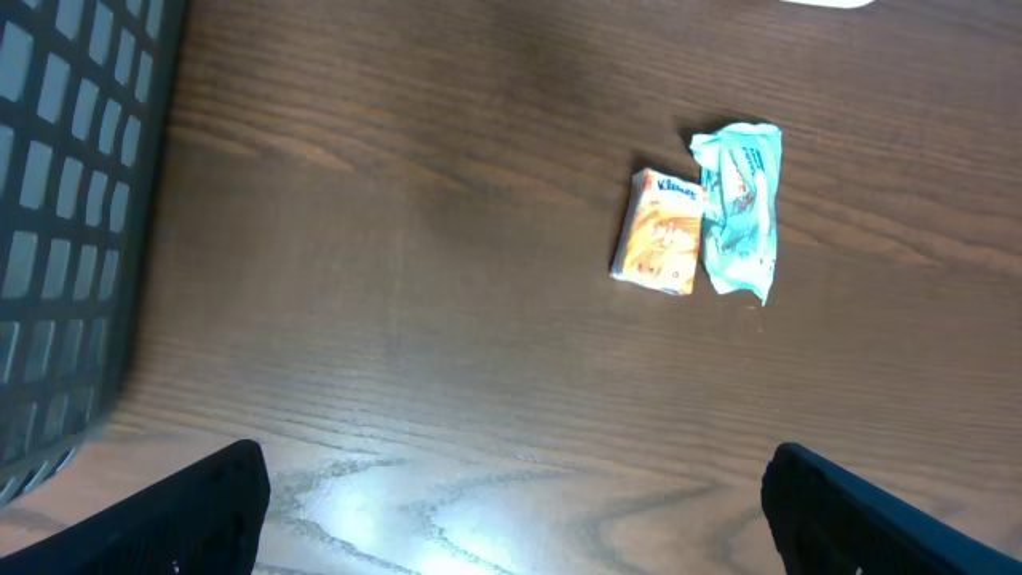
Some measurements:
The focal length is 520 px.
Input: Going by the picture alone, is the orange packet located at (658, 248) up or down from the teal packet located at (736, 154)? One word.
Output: Down.
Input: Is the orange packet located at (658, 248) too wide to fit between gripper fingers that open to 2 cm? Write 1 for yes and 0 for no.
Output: 1
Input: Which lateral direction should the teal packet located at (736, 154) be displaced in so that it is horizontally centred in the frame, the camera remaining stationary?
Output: Left.
